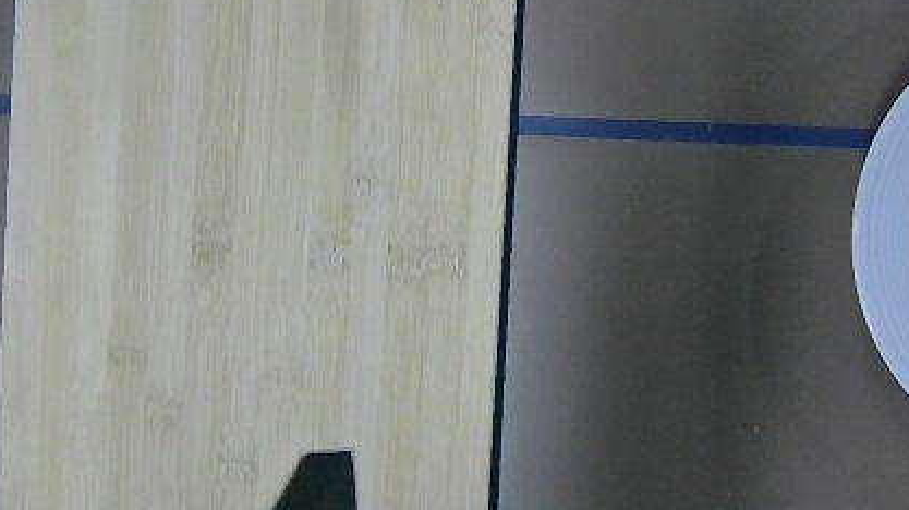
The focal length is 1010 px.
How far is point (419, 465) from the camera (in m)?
0.50
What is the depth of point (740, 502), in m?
0.51
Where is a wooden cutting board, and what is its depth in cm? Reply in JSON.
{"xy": [258, 125], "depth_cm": 49.0}
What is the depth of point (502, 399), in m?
0.51
